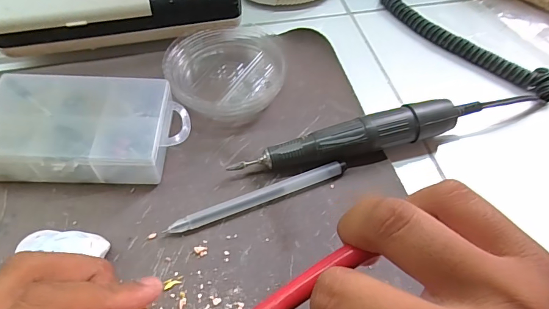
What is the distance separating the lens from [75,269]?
163 millimetres

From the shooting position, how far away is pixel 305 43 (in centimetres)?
34.2

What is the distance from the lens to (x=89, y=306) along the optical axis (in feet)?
0.464

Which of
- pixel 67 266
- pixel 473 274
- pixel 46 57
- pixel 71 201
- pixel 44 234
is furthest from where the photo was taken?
pixel 46 57

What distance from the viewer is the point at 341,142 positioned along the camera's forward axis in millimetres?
267

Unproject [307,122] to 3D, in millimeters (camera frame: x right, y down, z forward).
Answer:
(26, -25, 305)

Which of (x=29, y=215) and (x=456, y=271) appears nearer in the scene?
(x=456, y=271)

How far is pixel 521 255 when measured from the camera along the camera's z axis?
128 mm

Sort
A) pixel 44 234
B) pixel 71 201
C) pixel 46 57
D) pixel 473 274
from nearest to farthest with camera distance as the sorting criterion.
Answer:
pixel 473 274
pixel 44 234
pixel 71 201
pixel 46 57

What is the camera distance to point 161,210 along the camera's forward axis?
25.8 centimetres

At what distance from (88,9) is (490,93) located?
0.336 metres

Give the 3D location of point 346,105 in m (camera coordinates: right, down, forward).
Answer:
(0.059, -0.040, 0.317)

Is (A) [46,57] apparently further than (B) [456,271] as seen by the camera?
Yes

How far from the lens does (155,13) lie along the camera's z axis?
307 mm

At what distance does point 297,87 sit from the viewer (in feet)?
1.060

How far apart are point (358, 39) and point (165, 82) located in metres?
0.192

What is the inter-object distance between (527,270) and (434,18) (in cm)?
36.7

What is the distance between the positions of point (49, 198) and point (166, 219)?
0.080 m

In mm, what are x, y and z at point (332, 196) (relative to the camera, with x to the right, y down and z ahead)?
(40, 30, 271)

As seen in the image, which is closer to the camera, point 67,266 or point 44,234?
point 67,266

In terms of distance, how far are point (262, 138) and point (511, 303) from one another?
0.670ft

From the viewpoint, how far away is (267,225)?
10.11 inches

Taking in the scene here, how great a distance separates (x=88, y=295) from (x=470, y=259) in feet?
0.435
